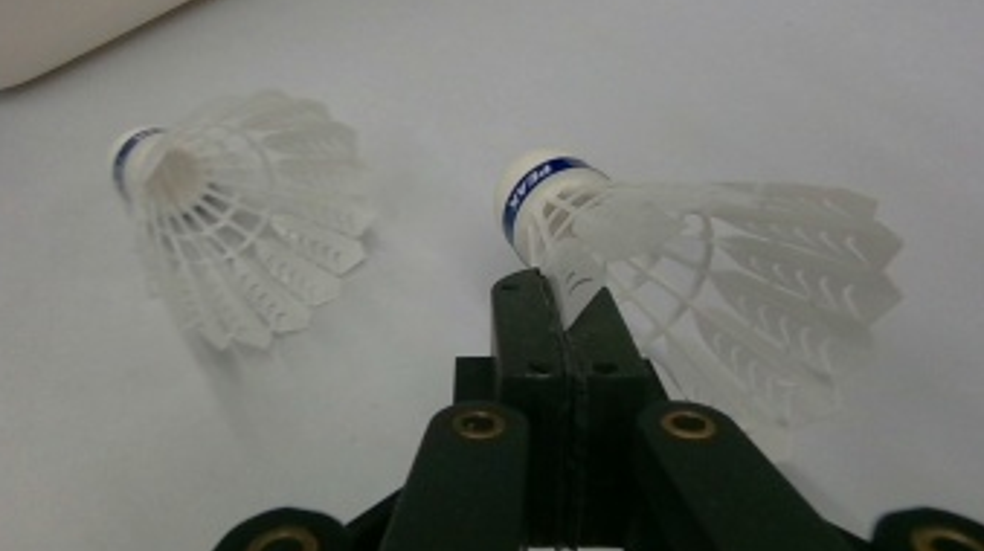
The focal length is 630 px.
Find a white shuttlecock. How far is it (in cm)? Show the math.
Pixel: (239, 184)
Edges: (143, 256), (364, 183)
Apparent span = √((364 - 143)² + (256 - 183)²) = 233 px
Real span ≈ 7.0 cm
Depth = focal length · real span / apparent span = 630 · 7.0 / 233 = 18.9 cm
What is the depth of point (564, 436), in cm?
7.9
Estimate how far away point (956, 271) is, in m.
0.163
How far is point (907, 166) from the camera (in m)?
0.183
